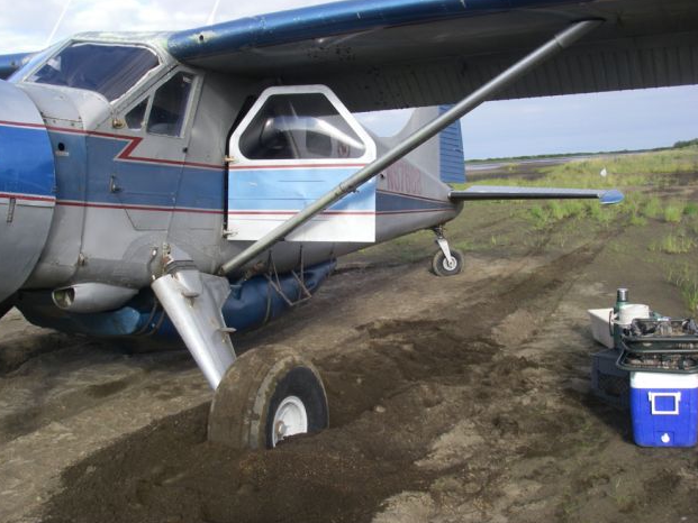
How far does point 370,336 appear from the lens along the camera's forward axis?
7.07m

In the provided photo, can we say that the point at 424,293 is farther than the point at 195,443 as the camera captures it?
Yes

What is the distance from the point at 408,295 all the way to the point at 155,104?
16.9ft

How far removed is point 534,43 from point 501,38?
304 millimetres

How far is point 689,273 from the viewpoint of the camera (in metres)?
9.35

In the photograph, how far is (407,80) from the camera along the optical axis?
20.9 ft

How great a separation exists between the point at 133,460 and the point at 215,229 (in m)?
2.13

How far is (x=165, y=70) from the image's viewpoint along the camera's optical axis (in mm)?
5022

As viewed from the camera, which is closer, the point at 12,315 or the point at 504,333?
the point at 504,333

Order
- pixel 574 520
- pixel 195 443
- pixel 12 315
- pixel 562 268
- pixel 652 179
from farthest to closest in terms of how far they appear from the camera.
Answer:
pixel 652 179
pixel 562 268
pixel 12 315
pixel 195 443
pixel 574 520

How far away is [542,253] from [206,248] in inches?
325

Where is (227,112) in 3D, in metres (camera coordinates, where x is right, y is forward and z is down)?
(-1.04, 5.65, -1.28)

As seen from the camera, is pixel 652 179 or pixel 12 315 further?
pixel 652 179

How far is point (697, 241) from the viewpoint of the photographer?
40.6 feet

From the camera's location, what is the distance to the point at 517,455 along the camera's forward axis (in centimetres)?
395

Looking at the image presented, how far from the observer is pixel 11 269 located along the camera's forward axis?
3963 millimetres

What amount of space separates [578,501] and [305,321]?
492cm

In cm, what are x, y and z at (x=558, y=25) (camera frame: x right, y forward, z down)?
(151, 476, -171)

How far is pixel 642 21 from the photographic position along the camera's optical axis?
4.80 meters

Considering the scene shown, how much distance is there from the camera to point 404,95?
21.9ft

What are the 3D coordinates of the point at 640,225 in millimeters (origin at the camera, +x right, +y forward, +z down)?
(6769, 15292, -849)

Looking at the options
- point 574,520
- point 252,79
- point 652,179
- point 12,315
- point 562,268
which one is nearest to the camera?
point 574,520

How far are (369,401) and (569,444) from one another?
1515mm
